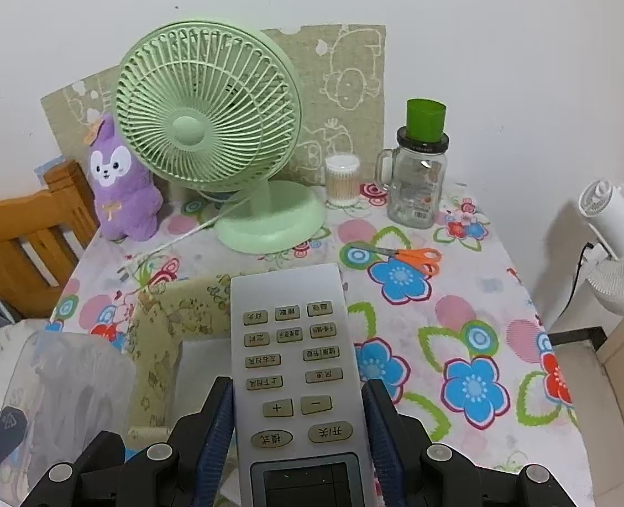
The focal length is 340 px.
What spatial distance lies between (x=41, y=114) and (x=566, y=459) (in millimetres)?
937

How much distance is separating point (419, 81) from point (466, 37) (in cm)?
11.8

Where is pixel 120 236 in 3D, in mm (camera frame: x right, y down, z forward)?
(-340, -39, 540)

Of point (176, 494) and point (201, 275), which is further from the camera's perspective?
point (201, 275)

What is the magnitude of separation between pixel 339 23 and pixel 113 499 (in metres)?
0.56

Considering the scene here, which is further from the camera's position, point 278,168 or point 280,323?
point 278,168

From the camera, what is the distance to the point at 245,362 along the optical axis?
11.1 centimetres

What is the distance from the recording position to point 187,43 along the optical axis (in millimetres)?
259

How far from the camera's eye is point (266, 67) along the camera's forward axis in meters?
0.28

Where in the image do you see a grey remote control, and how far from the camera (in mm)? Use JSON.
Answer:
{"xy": [302, 420], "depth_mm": 98}

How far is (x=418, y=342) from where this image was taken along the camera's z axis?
0.36m

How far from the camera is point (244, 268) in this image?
46.4cm

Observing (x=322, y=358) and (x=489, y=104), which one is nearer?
(x=322, y=358)

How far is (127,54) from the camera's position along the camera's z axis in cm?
26.9

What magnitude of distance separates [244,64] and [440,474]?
1.059ft

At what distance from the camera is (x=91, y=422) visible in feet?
0.34

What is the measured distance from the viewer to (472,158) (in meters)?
0.58

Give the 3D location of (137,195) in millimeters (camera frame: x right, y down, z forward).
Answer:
(-280, -102, 498)
